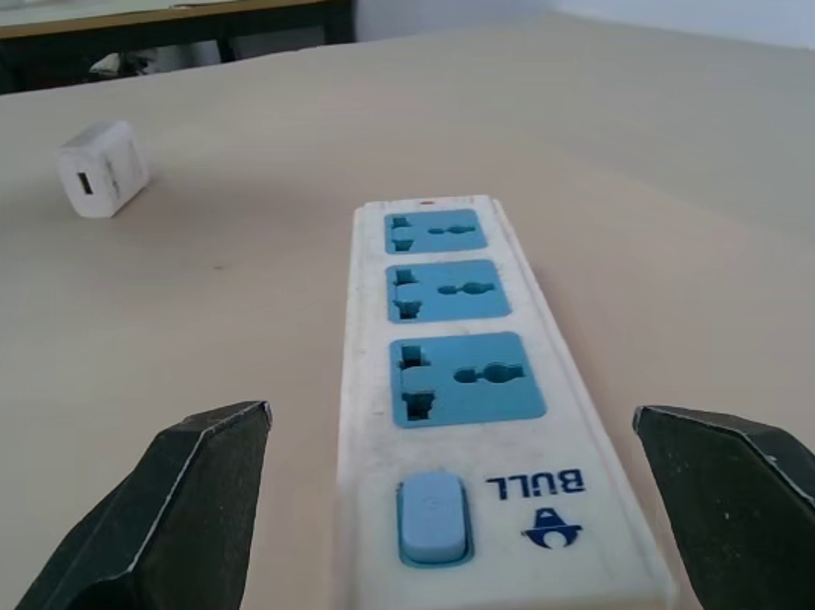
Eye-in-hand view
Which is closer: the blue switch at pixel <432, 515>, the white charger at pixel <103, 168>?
blue switch
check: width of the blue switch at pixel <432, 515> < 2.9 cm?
yep
